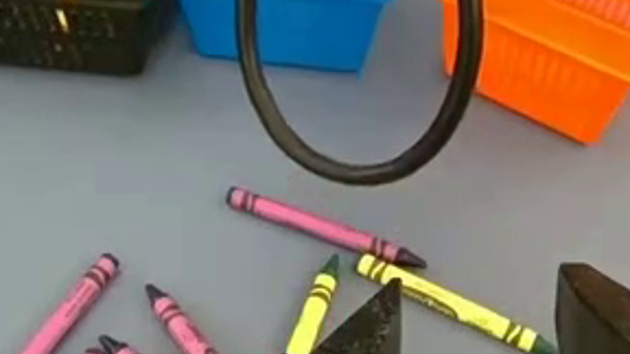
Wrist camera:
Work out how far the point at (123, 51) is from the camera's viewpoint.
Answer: That's 35.9 centimetres.
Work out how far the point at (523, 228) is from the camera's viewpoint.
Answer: That's 31.9 centimetres.
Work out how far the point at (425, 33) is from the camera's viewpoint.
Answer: That's 42.3 centimetres.
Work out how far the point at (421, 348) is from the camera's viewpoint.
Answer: That's 27.3 centimetres.
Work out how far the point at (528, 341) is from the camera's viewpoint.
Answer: That's 27.1 centimetres.
